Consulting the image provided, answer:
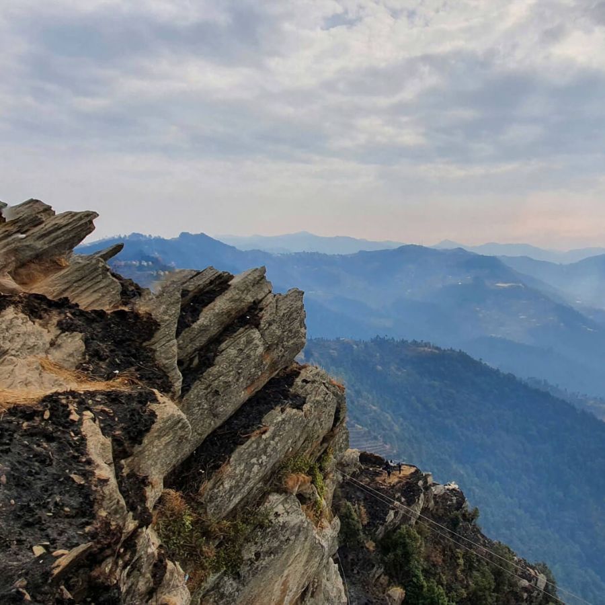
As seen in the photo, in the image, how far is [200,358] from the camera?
53.0 feet

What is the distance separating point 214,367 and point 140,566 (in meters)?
7.41

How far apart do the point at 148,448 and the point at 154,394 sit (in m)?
1.50

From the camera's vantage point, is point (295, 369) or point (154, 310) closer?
point (154, 310)

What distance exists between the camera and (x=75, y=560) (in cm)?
752

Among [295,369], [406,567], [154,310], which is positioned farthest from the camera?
[406,567]

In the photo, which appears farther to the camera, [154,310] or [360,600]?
[360,600]

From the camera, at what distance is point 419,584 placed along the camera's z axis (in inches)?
906

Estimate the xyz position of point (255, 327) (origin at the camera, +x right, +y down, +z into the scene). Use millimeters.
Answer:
(-1904, 1000, 18109)

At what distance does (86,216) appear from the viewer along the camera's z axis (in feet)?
55.4

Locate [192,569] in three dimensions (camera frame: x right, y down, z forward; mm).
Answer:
(-2898, 7046, 11719)

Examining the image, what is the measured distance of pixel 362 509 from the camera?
85.7ft

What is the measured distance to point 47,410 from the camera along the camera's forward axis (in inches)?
374

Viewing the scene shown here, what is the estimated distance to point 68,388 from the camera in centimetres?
1084

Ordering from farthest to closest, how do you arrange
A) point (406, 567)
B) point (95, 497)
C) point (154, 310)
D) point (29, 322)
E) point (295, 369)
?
point (406, 567), point (295, 369), point (154, 310), point (29, 322), point (95, 497)

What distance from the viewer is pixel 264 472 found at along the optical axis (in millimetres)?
14992

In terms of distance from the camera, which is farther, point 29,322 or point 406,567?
point 406,567

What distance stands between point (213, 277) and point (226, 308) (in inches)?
69.0

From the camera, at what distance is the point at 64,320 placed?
43.7 ft

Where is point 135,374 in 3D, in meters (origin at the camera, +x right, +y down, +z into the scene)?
(-4.86, 2.10, 12.93)

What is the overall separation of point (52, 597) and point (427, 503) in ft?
91.7

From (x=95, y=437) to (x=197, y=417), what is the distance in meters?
5.29

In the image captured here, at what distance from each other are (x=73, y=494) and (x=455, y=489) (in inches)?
1320
